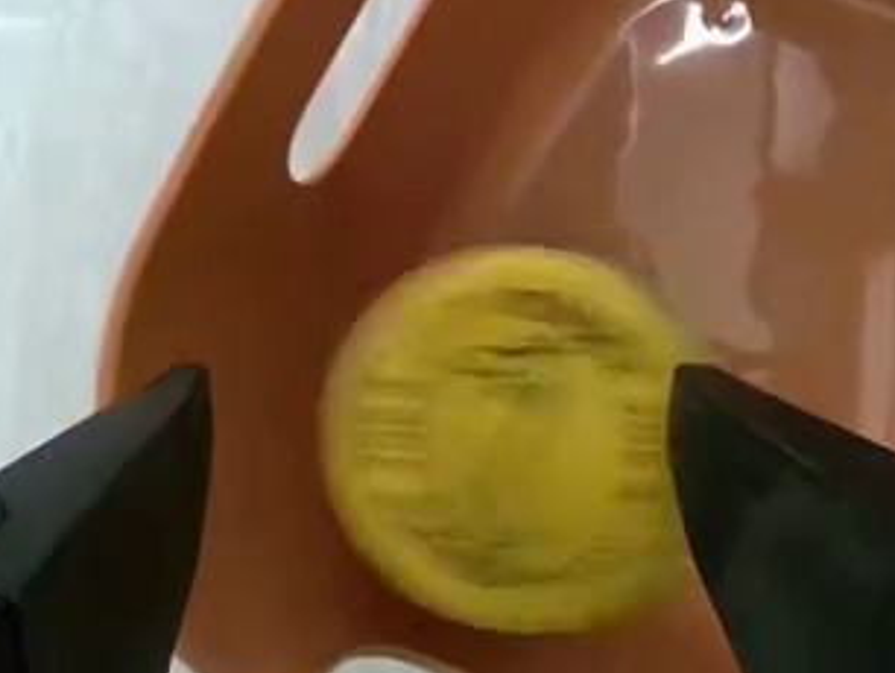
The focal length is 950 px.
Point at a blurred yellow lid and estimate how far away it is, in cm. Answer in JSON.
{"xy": [510, 457], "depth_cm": 12.6}
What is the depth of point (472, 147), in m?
0.214
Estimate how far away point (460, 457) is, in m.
0.127
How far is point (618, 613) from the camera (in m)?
0.124
